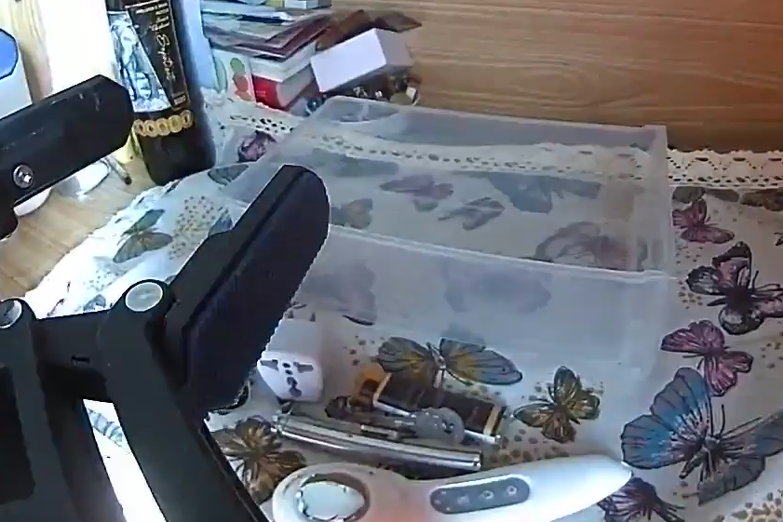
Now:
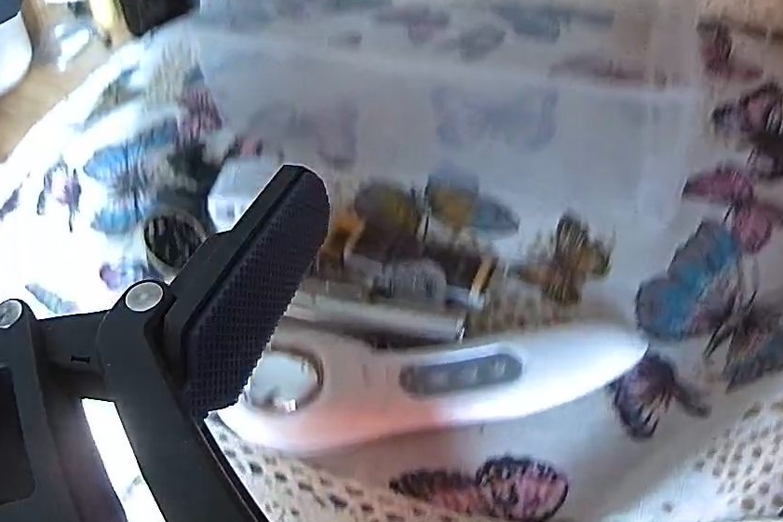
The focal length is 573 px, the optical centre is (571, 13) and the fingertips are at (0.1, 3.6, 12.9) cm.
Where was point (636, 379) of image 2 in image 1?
[623, 498]
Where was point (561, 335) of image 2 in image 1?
[560, 466]
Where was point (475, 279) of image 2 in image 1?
[486, 423]
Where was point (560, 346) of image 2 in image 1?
[560, 474]
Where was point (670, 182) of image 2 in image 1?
[650, 340]
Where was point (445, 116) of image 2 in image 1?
[451, 284]
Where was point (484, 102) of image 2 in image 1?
[486, 273]
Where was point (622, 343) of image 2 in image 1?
[611, 471]
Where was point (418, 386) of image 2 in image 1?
[445, 506]
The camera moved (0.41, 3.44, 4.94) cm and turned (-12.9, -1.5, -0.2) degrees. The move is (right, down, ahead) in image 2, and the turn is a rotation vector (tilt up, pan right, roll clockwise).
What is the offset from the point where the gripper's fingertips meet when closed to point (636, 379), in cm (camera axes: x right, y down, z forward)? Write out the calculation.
Match in image 1: (623, 498)
Lens distortion: too large to triangulate
Depth by eye ≈ 17.6 cm
Right of the camera ≈ 2.4 cm
Down from the camera ≈ 13.3 cm
From the fingertips = (right, down, depth) - fingertips = (2.4, 13.3, 17.6) - (0.1, 3.6, 12.9) = (2.3, 9.7, 4.7) cm
If I closed now, would that point be between the fingertips? no
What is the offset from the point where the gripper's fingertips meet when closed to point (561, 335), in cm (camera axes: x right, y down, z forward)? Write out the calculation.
Match in image 1: (560, 466)
Lens distortion: too large to triangulate
Depth by eye ≈ 17.9 cm
Right of the camera ≈ -0.3 cm
Down from the camera ≈ 11.3 cm
From the fingertips = (right, down, depth) - fingertips = (-0.3, 11.3, 17.9) - (0.1, 3.6, 12.9) = (-0.4, 7.7, 5.0) cm
If I closed now, would that point be between the fingertips? no
